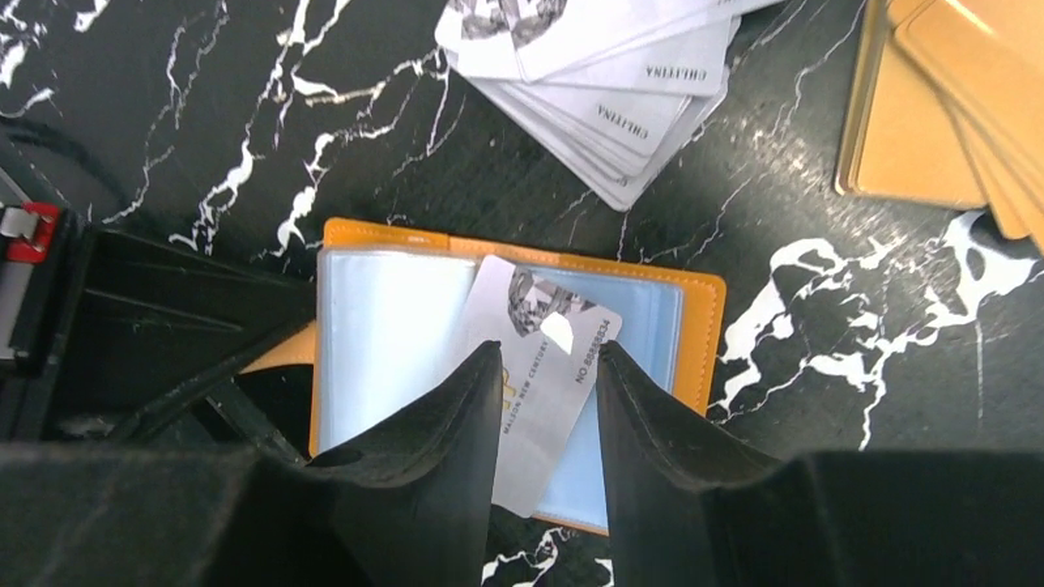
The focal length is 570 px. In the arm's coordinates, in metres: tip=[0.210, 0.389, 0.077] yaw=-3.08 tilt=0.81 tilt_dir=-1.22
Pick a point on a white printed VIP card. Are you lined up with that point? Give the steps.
White printed VIP card: pixel (548, 326)
Where the gripper would land if lowered straight down: (590, 319)
Offset right in the image ~ -0.015 m
Offset up in the image ~ -0.003 m
Image right, in the arm's axes = (cos(yaw), sin(yaw)) = (cos(-3.08), sin(-3.08)) = (-0.998, -0.062)
Image up, in the arm's axes = (-sin(yaw), cos(yaw)) = (0.062, -0.998)
Move = offset right * image right + offset up * image up = -0.015 * (-0.998, -0.062) + (-0.003) * (0.062, -0.998) = (0.015, 0.004) m
Target = tip + move = (0.210, 0.389) + (0.015, 0.004) = (0.225, 0.393) m
Length of the move = sqrt(0.015**2 + 0.004**2) = 0.016 m
Lined up (within 0.02 m)? 0.016 < 0.02, so yes
